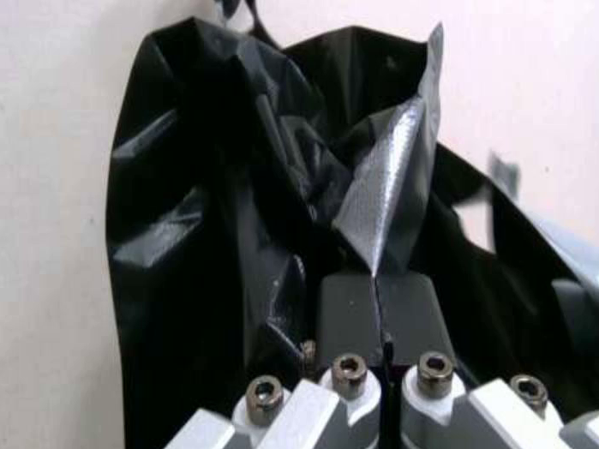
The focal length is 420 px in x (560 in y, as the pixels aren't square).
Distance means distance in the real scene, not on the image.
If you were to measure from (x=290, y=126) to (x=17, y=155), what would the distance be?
0.186 m

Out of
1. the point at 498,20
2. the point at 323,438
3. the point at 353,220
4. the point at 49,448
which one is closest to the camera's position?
the point at 323,438

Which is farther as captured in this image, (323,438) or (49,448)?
(49,448)

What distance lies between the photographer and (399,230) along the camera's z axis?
0.149m

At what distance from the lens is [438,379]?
95 millimetres

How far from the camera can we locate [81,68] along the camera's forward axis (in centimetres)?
27.6

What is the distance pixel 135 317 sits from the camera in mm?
163

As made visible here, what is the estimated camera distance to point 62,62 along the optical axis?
272 millimetres

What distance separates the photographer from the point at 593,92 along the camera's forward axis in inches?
20.88

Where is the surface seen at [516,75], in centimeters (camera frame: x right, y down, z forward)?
(24.3, -12.4, 46.0)

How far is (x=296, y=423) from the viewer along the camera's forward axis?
0.083 m

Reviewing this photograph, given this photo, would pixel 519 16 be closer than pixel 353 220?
No

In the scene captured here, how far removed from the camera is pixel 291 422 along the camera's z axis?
0.083m

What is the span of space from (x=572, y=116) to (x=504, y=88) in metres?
0.132

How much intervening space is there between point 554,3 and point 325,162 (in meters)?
0.480

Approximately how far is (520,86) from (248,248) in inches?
16.82

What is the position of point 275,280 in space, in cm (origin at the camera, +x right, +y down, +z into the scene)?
(-0.8, 1.5, 14.8)

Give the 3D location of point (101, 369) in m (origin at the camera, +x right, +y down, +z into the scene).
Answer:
(-0.125, 0.070, 0.273)

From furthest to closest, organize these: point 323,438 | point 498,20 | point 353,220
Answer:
point 498,20, point 353,220, point 323,438

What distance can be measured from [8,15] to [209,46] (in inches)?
6.67

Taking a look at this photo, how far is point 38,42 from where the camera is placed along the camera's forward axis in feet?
0.874

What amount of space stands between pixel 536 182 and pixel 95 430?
0.475 m

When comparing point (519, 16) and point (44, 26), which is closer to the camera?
point (44, 26)
